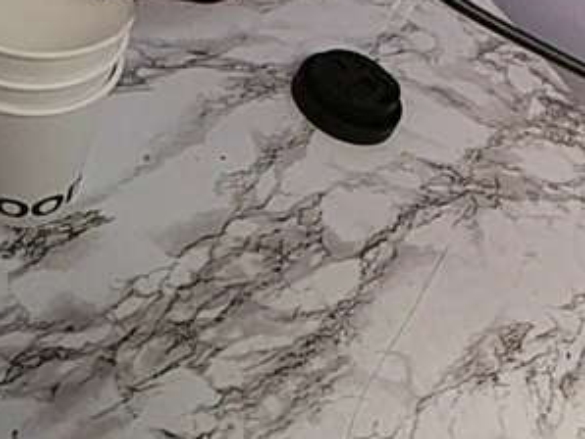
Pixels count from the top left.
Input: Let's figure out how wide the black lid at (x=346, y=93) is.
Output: 3in
